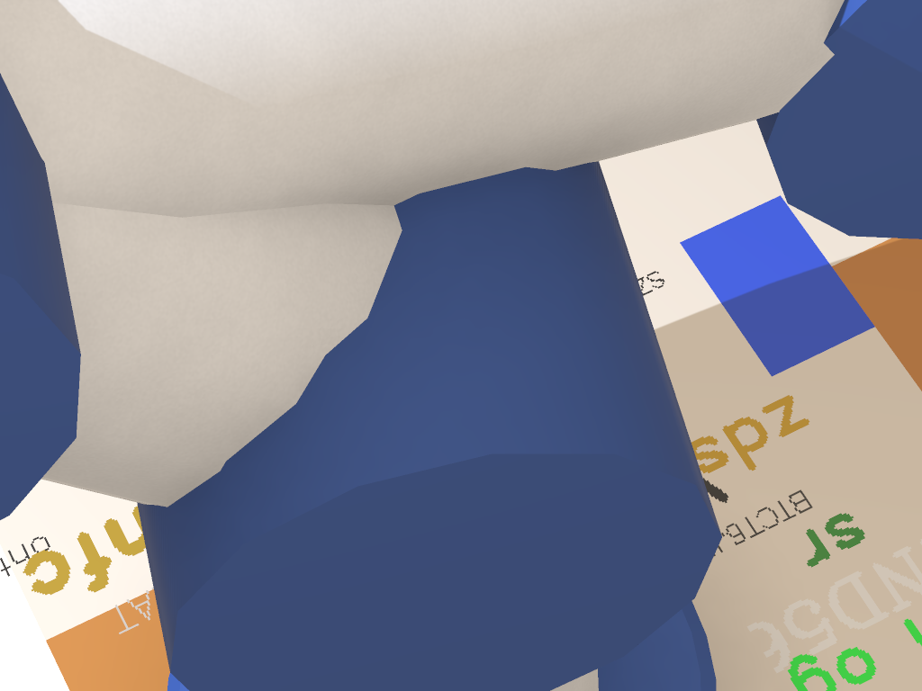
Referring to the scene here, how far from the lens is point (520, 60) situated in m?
0.480

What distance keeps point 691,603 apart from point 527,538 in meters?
0.205

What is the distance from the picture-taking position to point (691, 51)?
50.7 centimetres

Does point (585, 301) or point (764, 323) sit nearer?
point (585, 301)

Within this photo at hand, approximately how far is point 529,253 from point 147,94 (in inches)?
3.51

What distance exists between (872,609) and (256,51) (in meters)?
0.330

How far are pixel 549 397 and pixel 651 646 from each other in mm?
217

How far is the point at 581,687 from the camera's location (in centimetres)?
63.0

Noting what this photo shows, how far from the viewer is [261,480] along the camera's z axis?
1.543ft

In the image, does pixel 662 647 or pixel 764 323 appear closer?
pixel 662 647

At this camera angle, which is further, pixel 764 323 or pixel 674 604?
pixel 764 323

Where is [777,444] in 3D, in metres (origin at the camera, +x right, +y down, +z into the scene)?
(0.088, 0.028, 0.746)

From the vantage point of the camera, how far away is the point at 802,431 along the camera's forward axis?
74.8 cm

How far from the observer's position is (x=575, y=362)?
48.0cm

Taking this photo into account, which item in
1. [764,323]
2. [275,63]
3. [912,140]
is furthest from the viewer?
[764,323]

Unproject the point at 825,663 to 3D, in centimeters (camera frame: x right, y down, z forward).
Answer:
(9.7, 8.5, 71.0)

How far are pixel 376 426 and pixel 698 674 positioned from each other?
23.0 centimetres

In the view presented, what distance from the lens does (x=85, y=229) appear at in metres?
0.435

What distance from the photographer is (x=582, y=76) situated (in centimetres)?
49.2

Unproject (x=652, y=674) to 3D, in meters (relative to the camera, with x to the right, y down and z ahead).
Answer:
(0.048, 0.083, 0.673)

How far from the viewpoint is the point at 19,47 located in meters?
0.421

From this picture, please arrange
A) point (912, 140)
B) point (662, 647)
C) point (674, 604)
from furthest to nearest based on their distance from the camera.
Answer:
point (662, 647), point (912, 140), point (674, 604)
